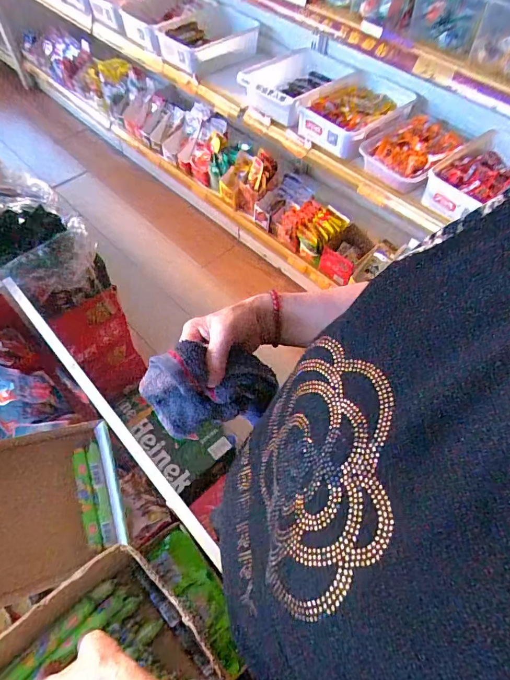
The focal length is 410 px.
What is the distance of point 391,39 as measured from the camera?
41.54 inches

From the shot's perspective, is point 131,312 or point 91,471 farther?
point 131,312

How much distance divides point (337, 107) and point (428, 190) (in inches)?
18.58

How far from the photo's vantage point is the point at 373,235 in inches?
62.34

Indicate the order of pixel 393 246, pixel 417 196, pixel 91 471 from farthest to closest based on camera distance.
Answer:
1. pixel 393 246
2. pixel 417 196
3. pixel 91 471

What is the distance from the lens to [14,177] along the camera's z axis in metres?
0.964

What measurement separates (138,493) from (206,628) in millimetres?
203

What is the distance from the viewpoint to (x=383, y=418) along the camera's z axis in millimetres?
212

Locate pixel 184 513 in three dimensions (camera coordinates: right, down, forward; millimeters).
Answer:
(-88, 216, 511)

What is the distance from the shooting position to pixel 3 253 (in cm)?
72.0

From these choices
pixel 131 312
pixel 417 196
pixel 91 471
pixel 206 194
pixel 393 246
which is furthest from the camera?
pixel 206 194

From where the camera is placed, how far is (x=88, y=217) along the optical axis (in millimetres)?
2167

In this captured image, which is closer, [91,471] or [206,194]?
[91,471]

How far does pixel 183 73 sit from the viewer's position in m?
1.736

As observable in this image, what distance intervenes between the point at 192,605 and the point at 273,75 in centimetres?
161.2

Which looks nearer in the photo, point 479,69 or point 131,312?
point 479,69

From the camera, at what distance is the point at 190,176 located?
1975 millimetres

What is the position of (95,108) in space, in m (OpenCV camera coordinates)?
(-0.904, -1.317, 2.328)

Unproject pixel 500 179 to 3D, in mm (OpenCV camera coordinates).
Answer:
(750, -490, 1249)

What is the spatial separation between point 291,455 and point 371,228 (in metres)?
1.496

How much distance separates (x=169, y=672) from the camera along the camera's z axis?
0.469 m

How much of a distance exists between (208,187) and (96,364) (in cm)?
125.8

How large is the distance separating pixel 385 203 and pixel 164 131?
1.227 meters
